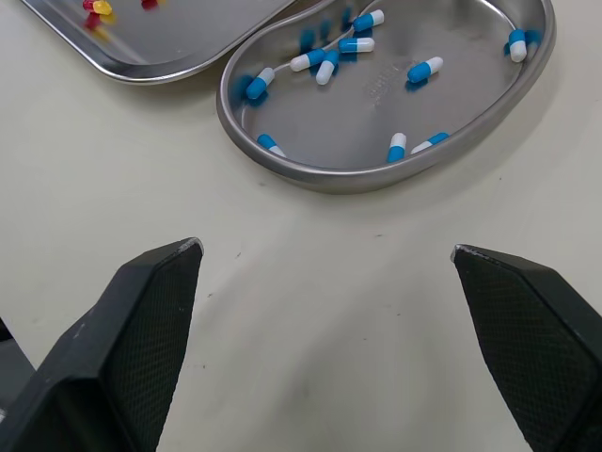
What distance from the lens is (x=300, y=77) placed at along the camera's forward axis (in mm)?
202

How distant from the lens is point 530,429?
0.231 feet

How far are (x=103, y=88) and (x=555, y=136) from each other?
24.6 cm

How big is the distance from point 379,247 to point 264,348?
0.062 meters

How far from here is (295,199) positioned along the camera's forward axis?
0.170 m

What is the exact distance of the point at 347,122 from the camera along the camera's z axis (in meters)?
0.186

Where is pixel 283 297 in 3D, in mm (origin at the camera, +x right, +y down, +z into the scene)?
(-8, 29, 153)

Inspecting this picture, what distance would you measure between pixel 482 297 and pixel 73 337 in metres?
0.087

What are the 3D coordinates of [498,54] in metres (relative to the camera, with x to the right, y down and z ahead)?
(0.105, -0.093, 0.194)

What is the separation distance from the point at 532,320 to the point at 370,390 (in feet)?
0.255

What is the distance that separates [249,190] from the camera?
176mm

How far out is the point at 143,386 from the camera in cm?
6.4

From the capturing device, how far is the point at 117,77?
0.617 feet

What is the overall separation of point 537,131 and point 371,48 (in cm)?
9.6

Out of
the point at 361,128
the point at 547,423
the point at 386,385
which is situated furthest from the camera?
the point at 361,128

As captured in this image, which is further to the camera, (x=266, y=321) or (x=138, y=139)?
(x=138, y=139)

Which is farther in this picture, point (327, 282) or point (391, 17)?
point (391, 17)

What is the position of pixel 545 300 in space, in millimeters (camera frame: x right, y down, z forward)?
(45, 13, 67)

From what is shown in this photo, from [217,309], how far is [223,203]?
0.165ft

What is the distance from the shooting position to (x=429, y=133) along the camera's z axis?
0.585 feet

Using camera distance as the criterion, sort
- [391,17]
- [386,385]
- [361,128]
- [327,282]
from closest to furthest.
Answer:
1. [386,385]
2. [327,282]
3. [361,128]
4. [391,17]

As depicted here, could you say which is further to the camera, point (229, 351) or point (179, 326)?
point (229, 351)

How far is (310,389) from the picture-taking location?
5.39 inches
